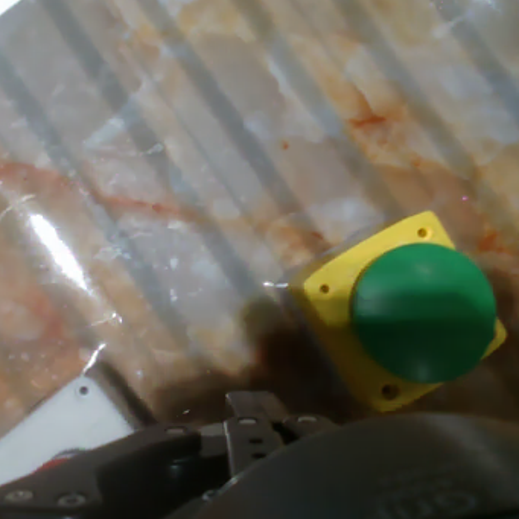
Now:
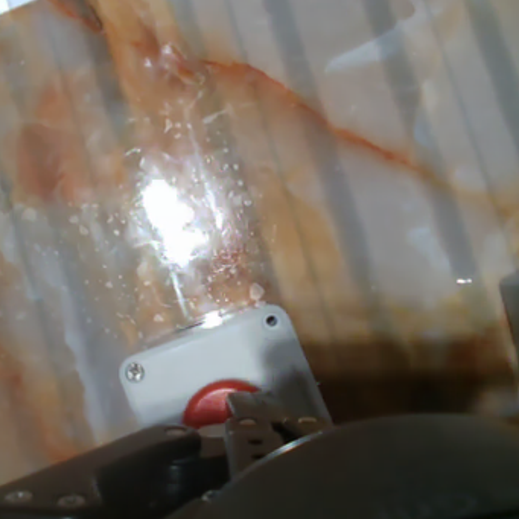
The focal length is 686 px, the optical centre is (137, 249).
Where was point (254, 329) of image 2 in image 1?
[69, 404]
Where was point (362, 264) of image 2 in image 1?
[163, 303]
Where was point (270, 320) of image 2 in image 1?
[83, 389]
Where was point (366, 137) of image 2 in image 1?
[134, 197]
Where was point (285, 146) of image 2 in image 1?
[70, 224]
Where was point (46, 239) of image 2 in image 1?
out of view
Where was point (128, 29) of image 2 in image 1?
out of view
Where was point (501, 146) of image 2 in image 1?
[243, 174]
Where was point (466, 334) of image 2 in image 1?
[261, 336]
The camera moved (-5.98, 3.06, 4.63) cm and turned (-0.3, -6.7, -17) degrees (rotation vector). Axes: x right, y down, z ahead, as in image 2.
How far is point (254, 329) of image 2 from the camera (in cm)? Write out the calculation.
Match in image 1: (69, 404)
Lens distortion: small
Without the rotation = (69, 404) rotated by (0.3, 6.7, 17) degrees = (107, 384)
Parallax in x = 107 − 254 = -147 px
Pixels from centre = 107 − 137 = -30 px
Depth = (focal length × move right − pixels from centre × move ahead) ÷ parallax = (686 × (-5.98) − (-30) × 4.63) ÷ (-147) = (-4102.28 − (-138.9)) ÷ (-147) = -3963.38 ÷ (-147) = 27.0 cm
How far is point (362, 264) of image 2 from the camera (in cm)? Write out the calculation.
Match in image 1: (163, 303)
Lens distortion: small
Without the rotation = (163, 303) rotated by (0.3, 6.7, 17) degrees = (226, 317)
Parallax in x = 226 − 362 = -136 px
Pixels from centre = 226 − 137 = 89 px
Depth = (focal length × move right − pixels from centre × move ahead) ÷ parallax = (686 × (-5.98) − 89 × 4.63) ÷ (-136) = (-4102.28 − 412.07) ÷ (-136) = -4514.35 ÷ (-136) = 33.2 cm
